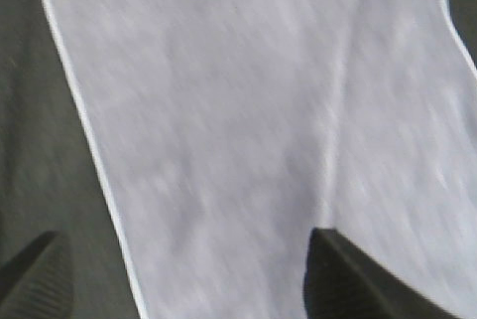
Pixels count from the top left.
**Sideways, where's the cloth seen at (272, 88) compared to the fingertips in centimeters? Leave out the unit. Use signs: + is right.**
6.9

**Project the fingertip-to-cloth seen at (272, 88) vector onto the approach axis: how long is it in centimeters? Leave out the unit.**
26.1

